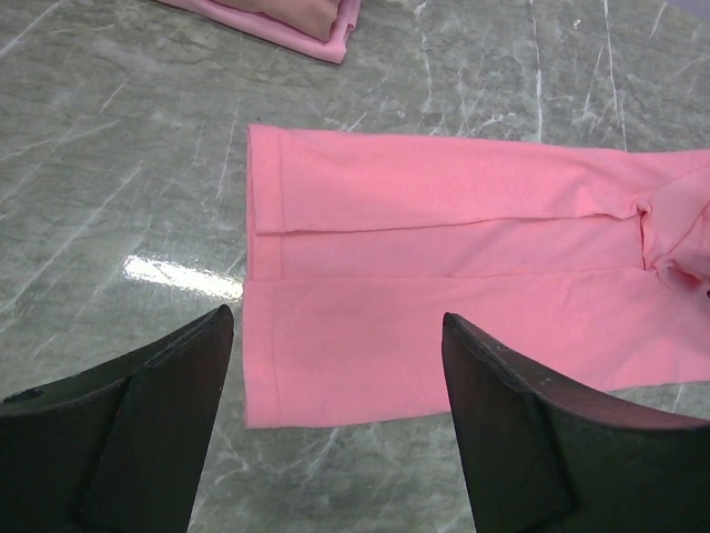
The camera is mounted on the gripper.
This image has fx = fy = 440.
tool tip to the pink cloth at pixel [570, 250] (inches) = 13.4
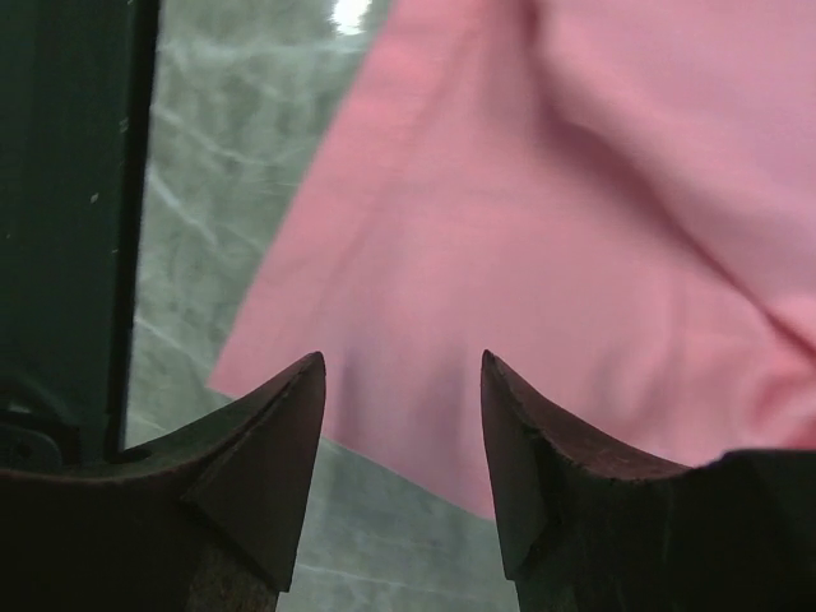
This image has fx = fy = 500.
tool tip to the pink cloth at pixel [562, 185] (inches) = 3.0
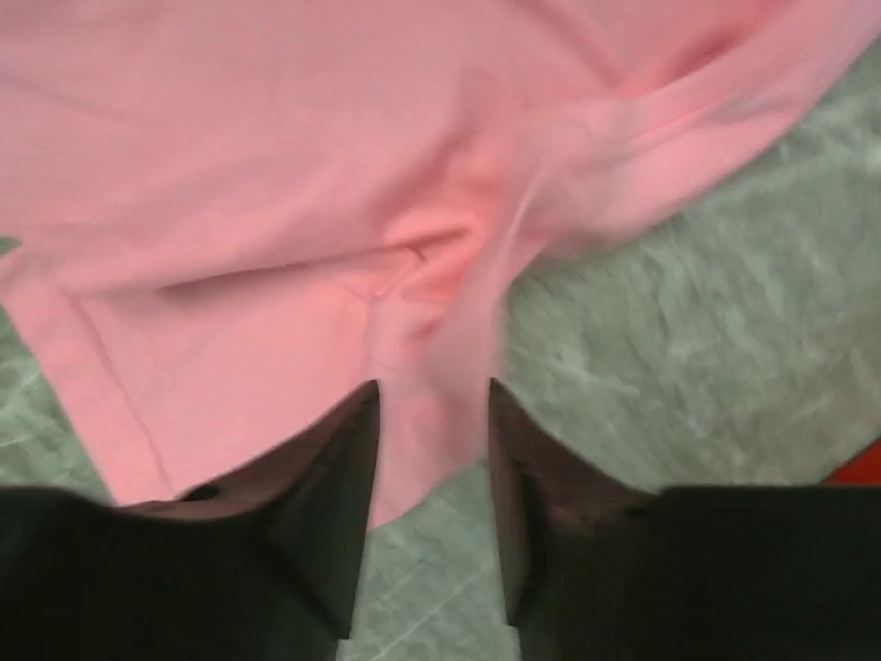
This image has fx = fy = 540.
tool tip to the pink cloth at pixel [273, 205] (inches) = 4.7
